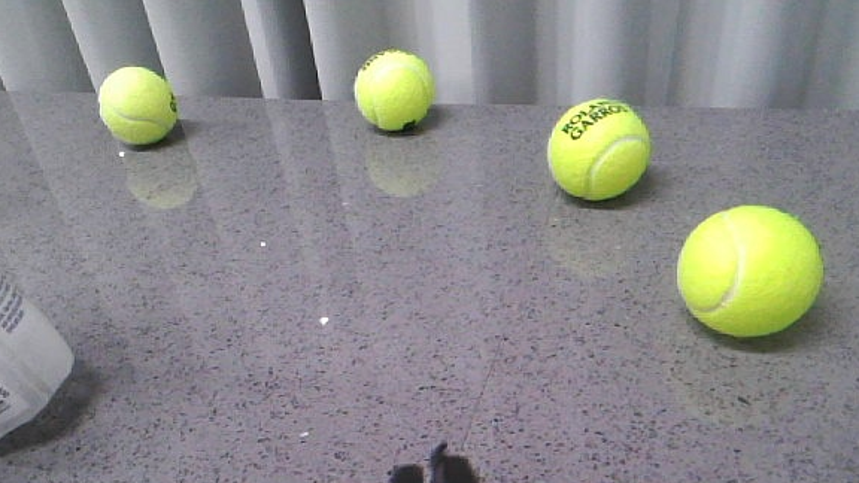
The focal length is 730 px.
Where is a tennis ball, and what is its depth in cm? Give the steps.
Position in the image: (749, 273)
Edges: (750, 206), (750, 336)
Apparent span = 336 - 206 = 130 px
Actual span: about 6.4 cm
Depth = focal length * actual span / apparent span = 730 * 6.4 / 130 = 35.9 cm
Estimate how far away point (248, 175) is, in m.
0.604
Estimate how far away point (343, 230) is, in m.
0.511
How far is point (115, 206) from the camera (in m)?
0.583
